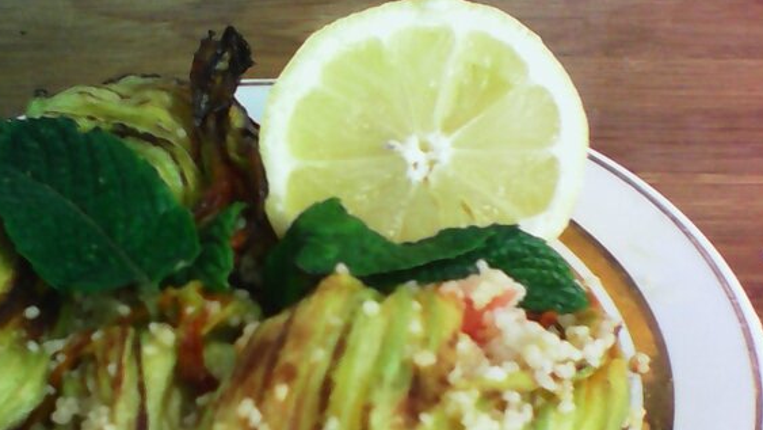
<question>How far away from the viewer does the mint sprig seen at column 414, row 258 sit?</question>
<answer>0.26m from the camera.</answer>
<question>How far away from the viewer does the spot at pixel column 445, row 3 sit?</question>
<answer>0.29m from the camera.</answer>
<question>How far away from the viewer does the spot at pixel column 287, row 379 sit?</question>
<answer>0.24m from the camera.</answer>
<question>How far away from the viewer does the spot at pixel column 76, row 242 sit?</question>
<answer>0.27m from the camera.</answer>
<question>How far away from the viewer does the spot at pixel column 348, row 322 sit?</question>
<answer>0.25m from the camera.</answer>
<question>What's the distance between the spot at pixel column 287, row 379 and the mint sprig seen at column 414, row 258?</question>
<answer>The distance is about 0.04m.</answer>
